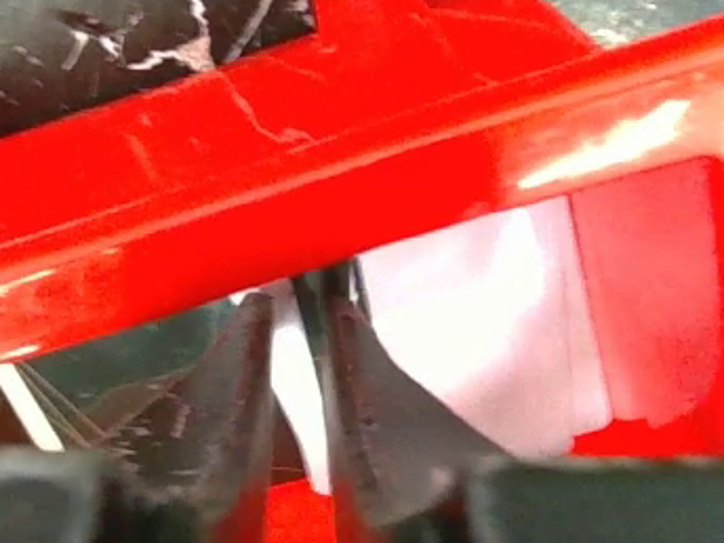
Next, the distance between pixel (312, 514) and pixel (533, 53). I need it in cm.

About 11.9 cm

Camera distance of pixel (533, 53) in cm?

About 10.3 cm

For this image, determine the depth of pixel (329, 337). I need it in cm.

About 12.6 cm

in the picture how much farther away pixel (312, 514) is than pixel (544, 251)
I need it in cm.

About 2.8 cm

Does pixel (95, 499) lie farther from the camera than pixel (13, 186)? Write 1 for yes and 0 for no.

0

how far away is pixel (192, 344) from the camera in this shot
I need it in cm.

About 17.1 cm

Estimate how far pixel (329, 337) lies from pixel (192, 344) in the physical scene. I need it in cm.

About 5.5 cm

